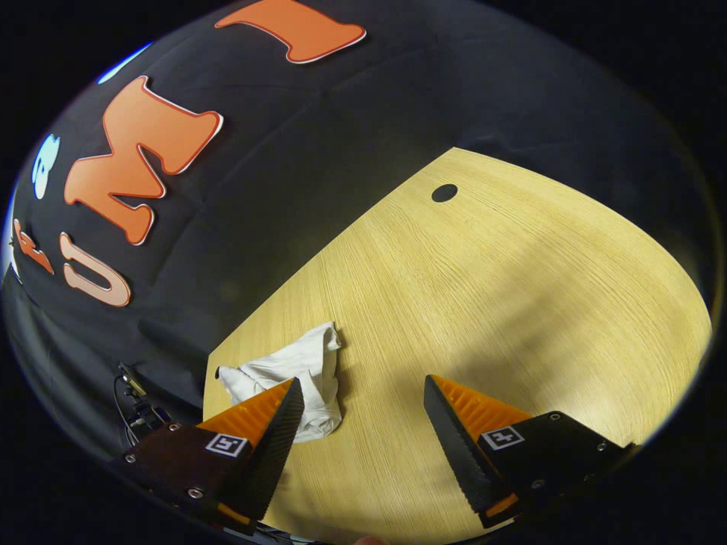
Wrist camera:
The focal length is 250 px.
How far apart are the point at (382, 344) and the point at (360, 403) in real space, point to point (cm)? Approx. 10.1 centimetres
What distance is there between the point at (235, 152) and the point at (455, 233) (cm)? Approx. 40.9 centimetres
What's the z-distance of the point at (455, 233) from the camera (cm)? Approx. 34.7 centimetres
